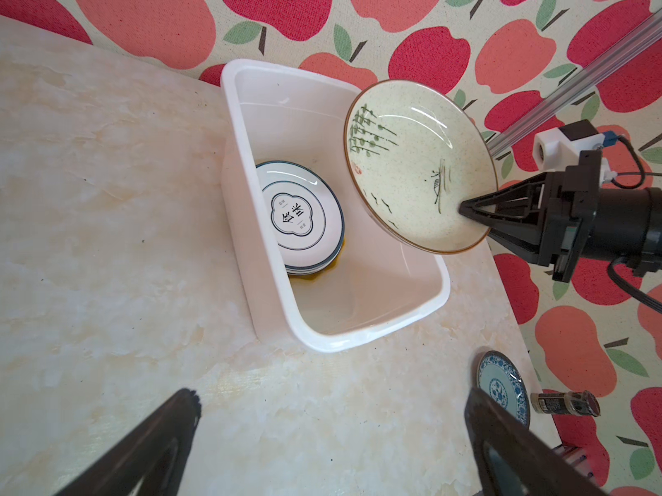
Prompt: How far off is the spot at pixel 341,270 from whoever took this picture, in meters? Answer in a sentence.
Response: Its depth is about 0.494 m.

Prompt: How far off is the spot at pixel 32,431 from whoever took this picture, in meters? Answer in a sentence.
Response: Its depth is about 0.262 m.

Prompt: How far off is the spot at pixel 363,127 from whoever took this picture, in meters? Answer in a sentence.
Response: Its depth is about 0.282 m.

